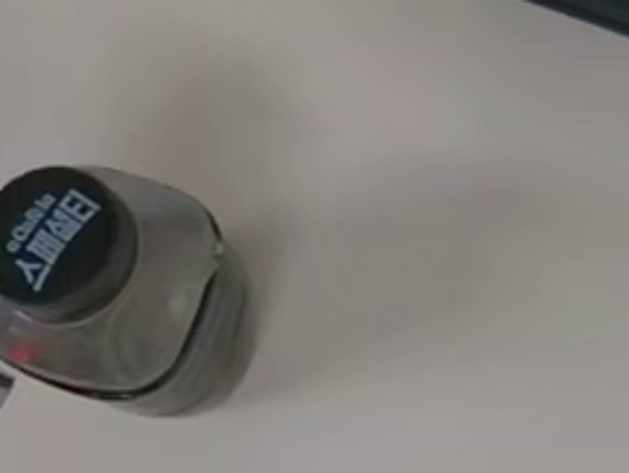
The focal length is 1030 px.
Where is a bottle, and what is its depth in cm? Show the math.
Position in the image: (191, 320)
Edges: (83, 396), (140, 176)
Apparent size = √((140 - 83)² + (396 - 176)²) = 227 px
Physical size ≈ 6.6 cm
Depth = focal length × physical size / apparent size = 1030 × 6.6 / 227 = 29.9 cm
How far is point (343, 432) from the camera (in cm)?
40.0
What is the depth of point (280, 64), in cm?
46.2
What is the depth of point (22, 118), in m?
0.454
